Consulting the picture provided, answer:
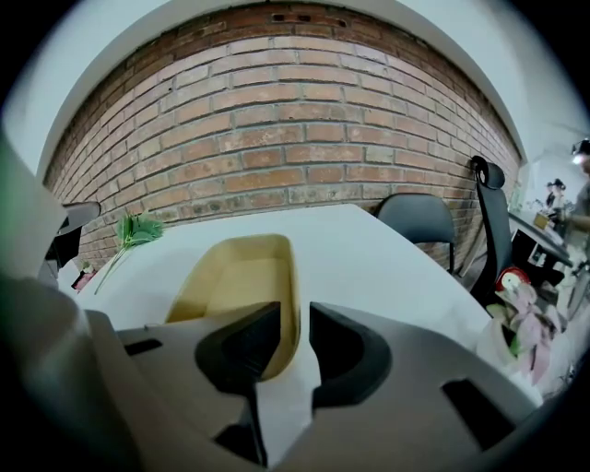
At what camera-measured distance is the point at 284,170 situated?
0.37 meters

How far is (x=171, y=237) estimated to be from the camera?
1.084 feet

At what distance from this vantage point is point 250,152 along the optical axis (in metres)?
0.34

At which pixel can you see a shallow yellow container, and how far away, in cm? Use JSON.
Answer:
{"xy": [234, 282], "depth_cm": 16.1}

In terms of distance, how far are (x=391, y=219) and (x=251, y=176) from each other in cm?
44.5

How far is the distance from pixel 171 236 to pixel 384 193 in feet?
2.33

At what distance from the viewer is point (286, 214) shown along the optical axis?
1.273ft

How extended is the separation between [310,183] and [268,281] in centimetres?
32.3

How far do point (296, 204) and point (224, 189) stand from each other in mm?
221

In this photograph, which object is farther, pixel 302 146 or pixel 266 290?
pixel 302 146

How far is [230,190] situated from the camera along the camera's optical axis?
378 millimetres

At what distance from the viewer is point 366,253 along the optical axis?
20.9 cm

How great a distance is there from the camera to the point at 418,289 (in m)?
0.13

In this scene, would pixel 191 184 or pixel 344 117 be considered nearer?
pixel 344 117

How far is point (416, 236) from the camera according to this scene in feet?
1.34

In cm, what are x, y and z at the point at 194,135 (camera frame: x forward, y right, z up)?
(28.8, -27.9, 27.8)

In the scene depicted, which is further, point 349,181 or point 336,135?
point 349,181

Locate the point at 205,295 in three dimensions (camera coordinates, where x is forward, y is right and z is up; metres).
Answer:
(0.143, -0.108, -0.073)
